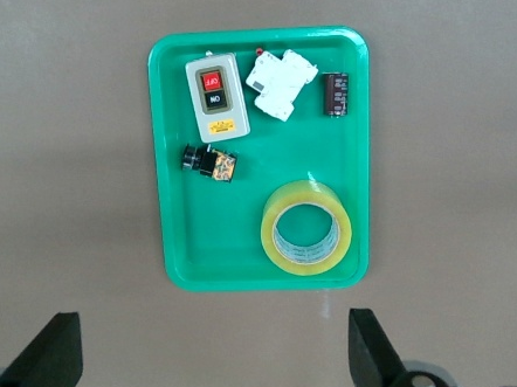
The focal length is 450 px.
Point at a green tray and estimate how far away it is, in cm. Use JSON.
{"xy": [212, 218], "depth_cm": 60.9}
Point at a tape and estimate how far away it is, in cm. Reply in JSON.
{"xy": [301, 260], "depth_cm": 57.1}
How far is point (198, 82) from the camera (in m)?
0.522
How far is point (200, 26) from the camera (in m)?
0.561
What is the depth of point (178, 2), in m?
0.557
